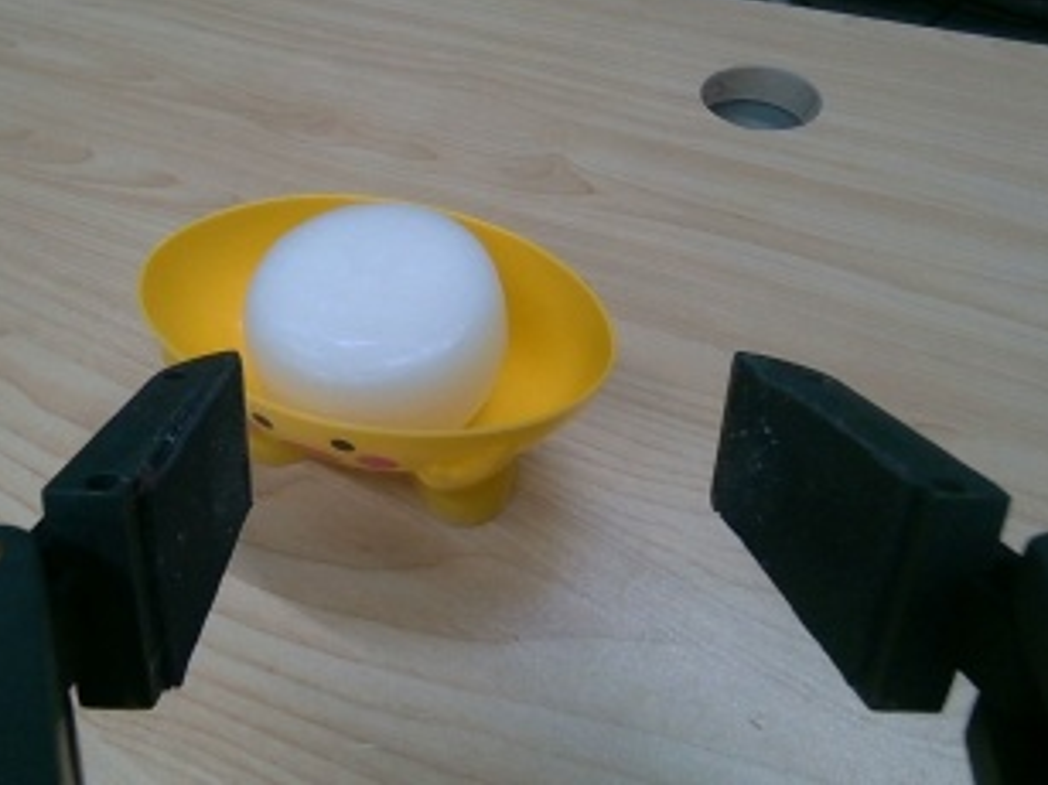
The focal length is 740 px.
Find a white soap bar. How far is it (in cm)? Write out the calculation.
Position in the image: (377, 322)
Edge pixels: (247, 317), (503, 317)
Apparent size = 503 - 247 = 256 px
Actual size ~ 6.2 cm
Distance from the camera = focal length * actual size / apparent size = 740 * 6.2 / 256 = 17.9 cm
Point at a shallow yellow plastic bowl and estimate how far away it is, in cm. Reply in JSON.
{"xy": [203, 261], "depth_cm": 21.3}
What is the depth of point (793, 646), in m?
0.18
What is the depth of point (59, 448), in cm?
23.6
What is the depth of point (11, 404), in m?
0.25
